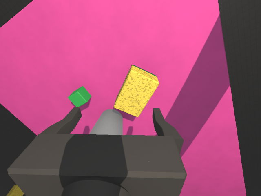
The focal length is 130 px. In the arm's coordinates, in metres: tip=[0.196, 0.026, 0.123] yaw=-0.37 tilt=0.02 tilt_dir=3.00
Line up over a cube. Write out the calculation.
Cube: pixel (79, 97)
Spot straight below the gripper: (124, 79)
Gap right in the picture ≈ -0.091 m
Gap up in the picture ≈ -0.028 m
Picture right, in the arm's axes = (cos(yaw), sin(yaw)) = (cos(-0.37), sin(-0.37)) = (0.932, -0.362)
Picture up, in the arm's axes = (-sin(yaw), cos(yaw)) = (0.362, 0.932)
Move = gap right * picture right + gap up * picture up = -0.091 * (0.932, -0.362) + (-0.028) * (0.362, 0.932) = (-0.095, 0.007) m
Target = tip + move = (0.196, 0.026) + (-0.095, 0.007) = (0.101, 0.033) m
Length of the move = sqrt((-0.095)^2 + 0.007^2) = 0.095 m
Lined up to begin with (within 0.02 m)? 0.095 >= 0.02, so no
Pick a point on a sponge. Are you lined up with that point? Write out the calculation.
Sponge: pixel (136, 91)
Spot straight below the gripper: (124, 79)
Gap right in the picture ≈ 0.025 m
Gap up in the picture ≈ -0.009 m
Picture right, in the arm's axes = (cos(yaw), sin(yaw)) = (cos(-0.37), sin(-0.37)) = (0.932, -0.362)
Picture up, in the arm's axes = (-sin(yaw), cos(yaw)) = (0.362, 0.932)
Move = gap right * picture right + gap up * picture up = 0.025 * (0.932, -0.362) + (-0.009) * (0.362, 0.932) = (0.020, -0.017) m
Target = tip + move = (0.196, 0.026) + (0.020, -0.017) = (0.216, 0.009) m
Length of the move = sqrt(0.020^2 + (-0.017)^2) = 0.026 m
Lined up (within 0.02 m)? 0.026 >= 0.02, so no
